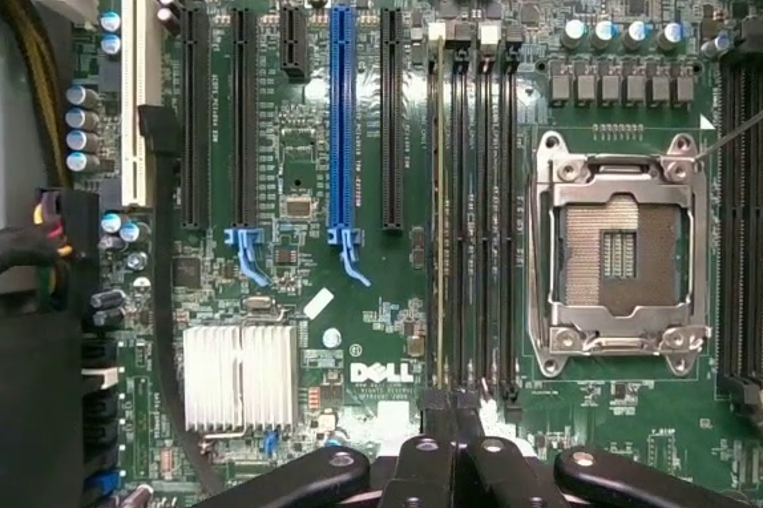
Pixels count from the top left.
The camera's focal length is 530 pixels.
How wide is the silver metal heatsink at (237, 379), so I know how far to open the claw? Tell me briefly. Somewhere near 1.8 inches.
